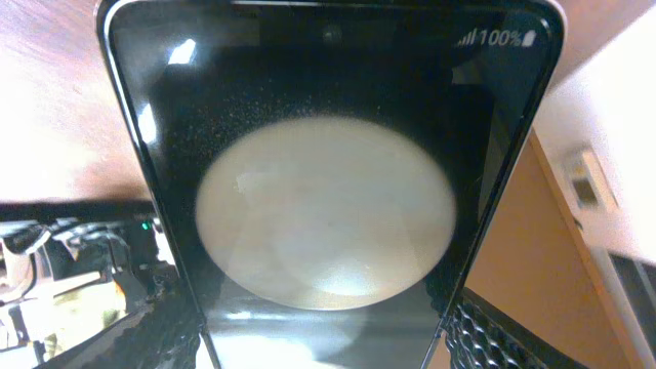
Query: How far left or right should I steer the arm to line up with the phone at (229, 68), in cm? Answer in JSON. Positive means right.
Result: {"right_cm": -1.6}
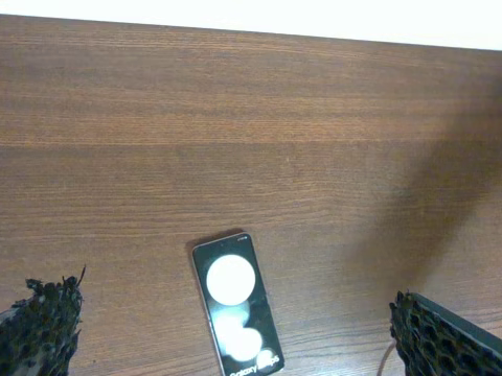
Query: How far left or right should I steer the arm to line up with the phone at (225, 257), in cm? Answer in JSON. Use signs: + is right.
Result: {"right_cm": -2.0}
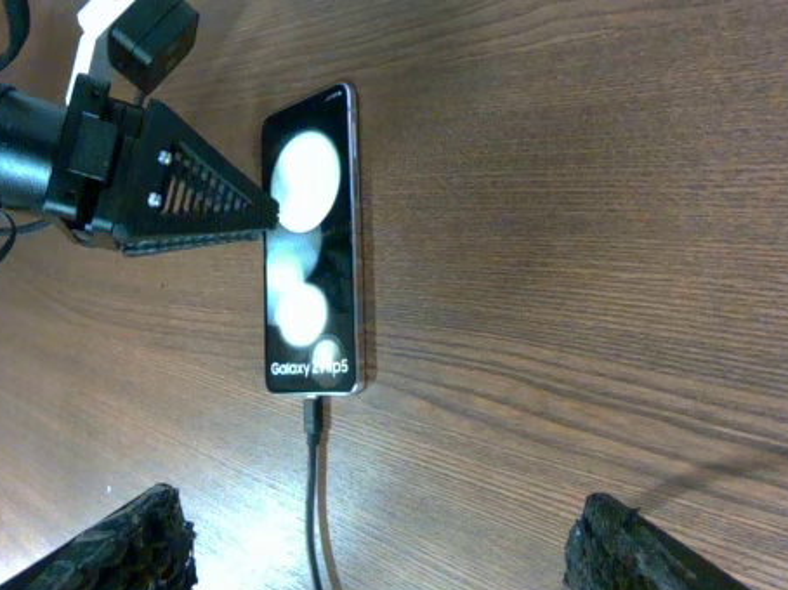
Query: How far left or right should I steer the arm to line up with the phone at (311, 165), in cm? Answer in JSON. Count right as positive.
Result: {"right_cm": -4.3}
